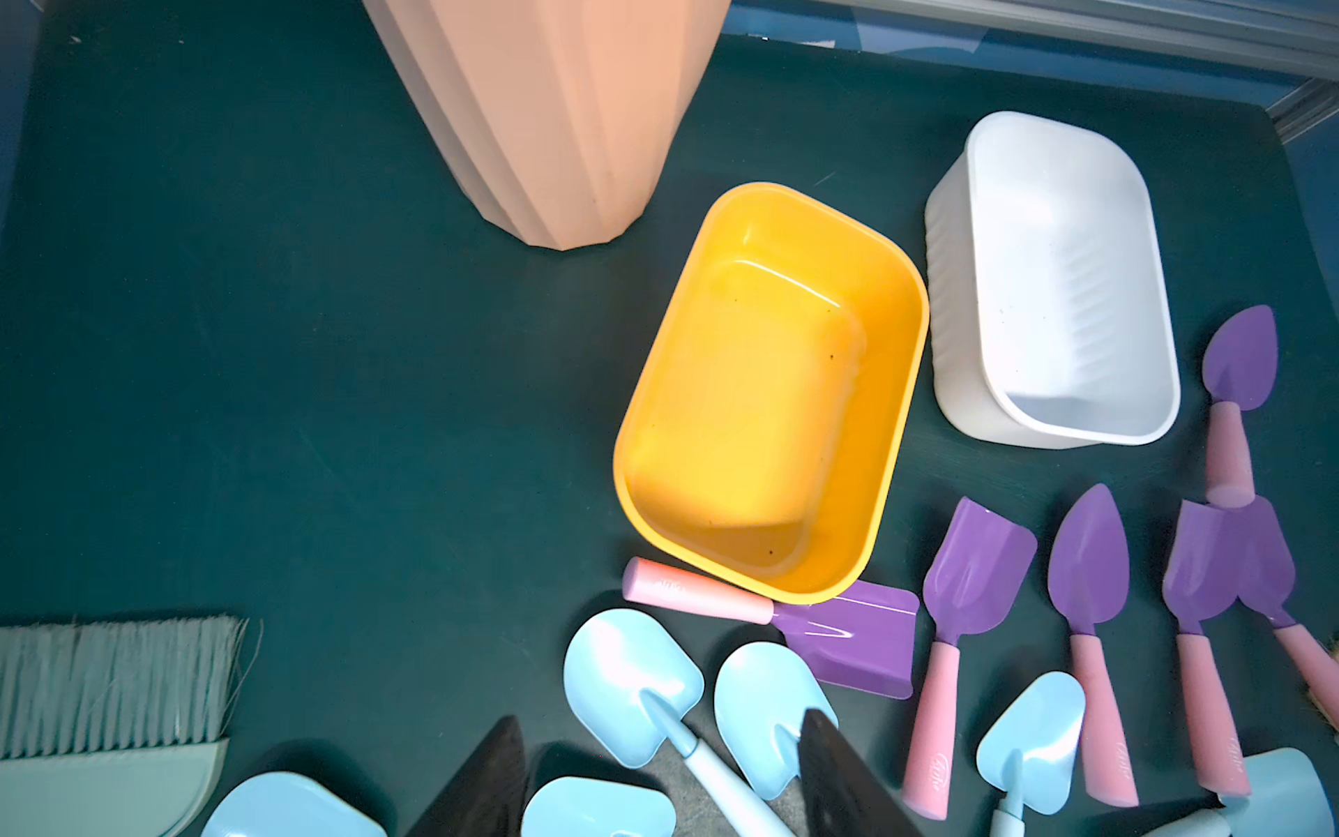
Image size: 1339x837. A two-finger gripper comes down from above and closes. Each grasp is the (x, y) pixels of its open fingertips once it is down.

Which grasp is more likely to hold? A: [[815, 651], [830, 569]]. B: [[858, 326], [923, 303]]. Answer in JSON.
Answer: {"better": "B", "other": "finger_hits_object"}

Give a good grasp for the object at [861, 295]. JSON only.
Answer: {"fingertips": [[637, 332], [681, 360]]}

